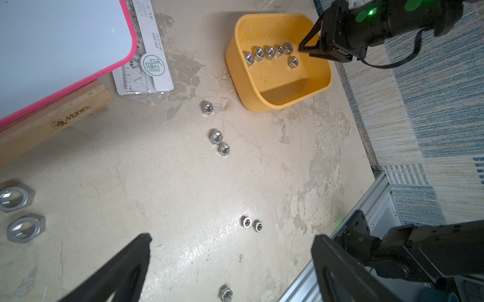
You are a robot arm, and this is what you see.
[request] To line the hand up with the whiteboard near (x=66, y=41), how far left or right, and how far up or down (cm)? Format: JSON Count right and up as positive.
[reply] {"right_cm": -15.0, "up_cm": 9.9}
[request] Lateral shift needed to align the end effector with the wooden stand near (x=86, y=101) (cm)? Format: JSON Use signs: + is right.
[reply] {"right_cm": -15.3}
[request] Along the gripper's pointing direction, would the shallow yellow-orange plastic tray near (x=271, y=86) lie beyond a 18 centimetres advance? Format: JSON
[reply] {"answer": true}
[request] In the wrist view, how should the gripper be shifted to sit in line with the shallow yellow-orange plastic tray near (x=271, y=86) (cm)? Format: JSON Count right and up as positive.
[reply] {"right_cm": 7.9, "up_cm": 3.1}
[request] By how much should the gripper move forward to bring its tips level with the whiteboard near (x=66, y=41) (cm)? Format: JSON
[reply] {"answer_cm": 11.1}
